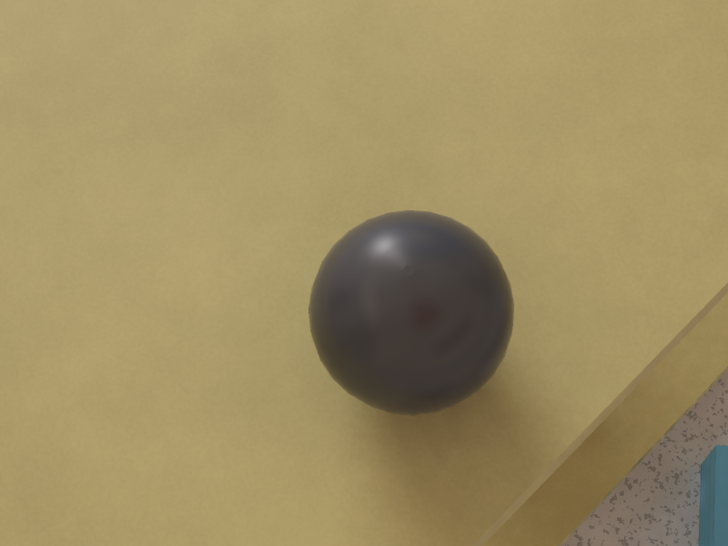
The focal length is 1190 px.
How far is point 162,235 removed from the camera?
0.26m

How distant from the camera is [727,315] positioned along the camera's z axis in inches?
17.36

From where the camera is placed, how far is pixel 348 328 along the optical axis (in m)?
0.21

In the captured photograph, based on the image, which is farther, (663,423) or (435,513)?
(663,423)

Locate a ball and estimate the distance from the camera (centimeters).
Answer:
(411, 312), 21.1 centimeters

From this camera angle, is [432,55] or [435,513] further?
[432,55]

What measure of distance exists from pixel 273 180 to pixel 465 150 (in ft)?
0.14

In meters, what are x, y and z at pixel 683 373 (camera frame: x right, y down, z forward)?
(0.117, 0.037, 0.433)

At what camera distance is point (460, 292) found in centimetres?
21.3

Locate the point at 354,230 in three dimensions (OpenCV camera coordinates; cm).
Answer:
(-0.2, -0.8, 22.5)

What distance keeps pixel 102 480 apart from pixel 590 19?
0.15 meters

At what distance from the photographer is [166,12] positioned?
288 mm

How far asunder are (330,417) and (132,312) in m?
0.05

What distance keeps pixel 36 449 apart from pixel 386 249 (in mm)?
87

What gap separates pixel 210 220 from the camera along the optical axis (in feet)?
0.87

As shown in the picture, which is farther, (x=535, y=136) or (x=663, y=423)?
(x=663, y=423)

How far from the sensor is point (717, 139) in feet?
0.87

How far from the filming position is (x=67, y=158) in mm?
272
